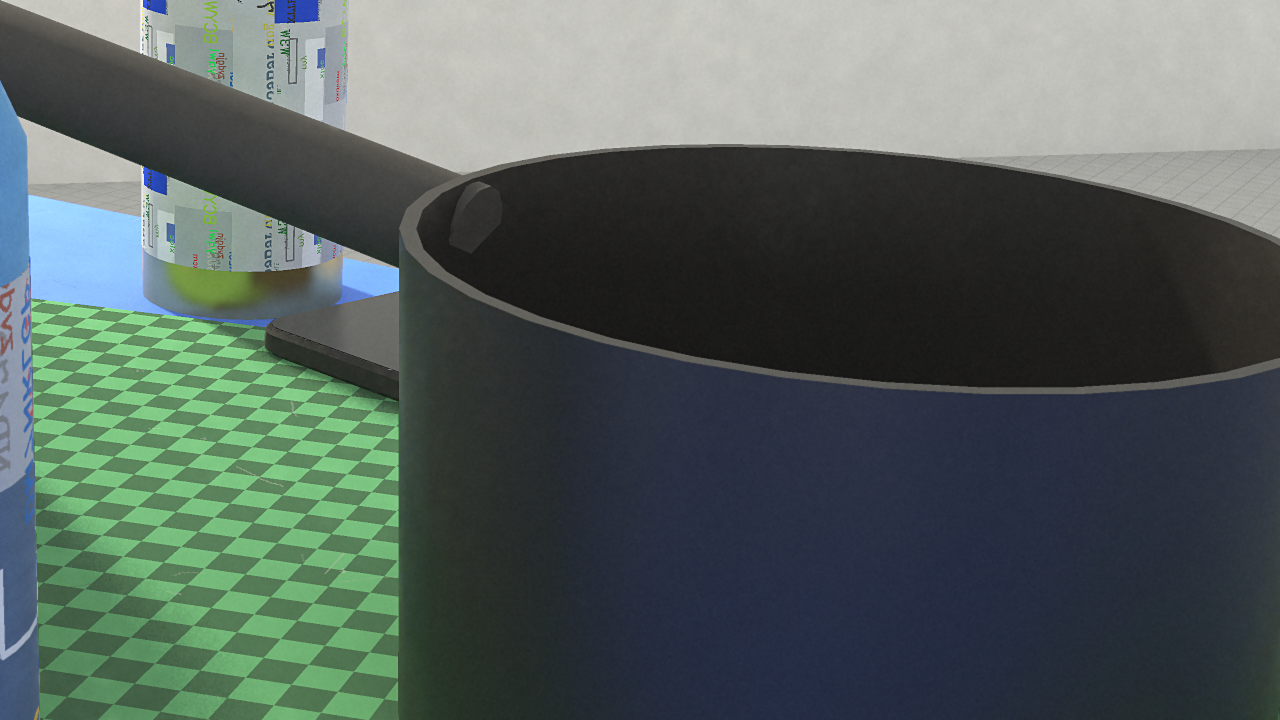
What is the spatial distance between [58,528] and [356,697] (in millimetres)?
107

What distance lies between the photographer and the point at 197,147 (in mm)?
445

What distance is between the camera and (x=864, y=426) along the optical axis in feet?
1.06

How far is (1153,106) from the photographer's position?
451.8 cm

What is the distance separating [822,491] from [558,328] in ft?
0.16

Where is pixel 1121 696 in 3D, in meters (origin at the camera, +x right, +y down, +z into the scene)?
(0.075, 0.053, 0.347)

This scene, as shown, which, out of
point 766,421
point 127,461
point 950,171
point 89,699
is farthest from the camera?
point 127,461

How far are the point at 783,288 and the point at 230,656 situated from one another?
0.471 feet

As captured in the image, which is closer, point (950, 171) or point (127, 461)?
point (950, 171)

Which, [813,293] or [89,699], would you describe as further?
[813,293]

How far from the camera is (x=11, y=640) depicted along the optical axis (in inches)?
12.64

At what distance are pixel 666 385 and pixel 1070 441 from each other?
2.37 inches

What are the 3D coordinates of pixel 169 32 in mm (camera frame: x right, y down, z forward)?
(-137, -95, 646)

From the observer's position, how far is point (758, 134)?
4.19 meters

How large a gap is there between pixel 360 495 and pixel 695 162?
0.12 meters

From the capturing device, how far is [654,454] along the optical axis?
33.5 centimetres

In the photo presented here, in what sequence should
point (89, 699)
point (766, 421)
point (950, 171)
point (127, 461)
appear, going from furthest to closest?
1. point (127, 461)
2. point (950, 171)
3. point (89, 699)
4. point (766, 421)

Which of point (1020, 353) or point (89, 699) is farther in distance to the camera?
point (1020, 353)

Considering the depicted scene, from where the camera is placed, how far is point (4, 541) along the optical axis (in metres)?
0.32

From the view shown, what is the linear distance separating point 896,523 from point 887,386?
21 millimetres

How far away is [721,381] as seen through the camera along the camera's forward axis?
327mm

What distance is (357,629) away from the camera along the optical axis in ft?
1.50

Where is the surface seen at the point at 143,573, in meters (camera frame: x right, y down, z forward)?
(-0.107, 0.046, 0.477)
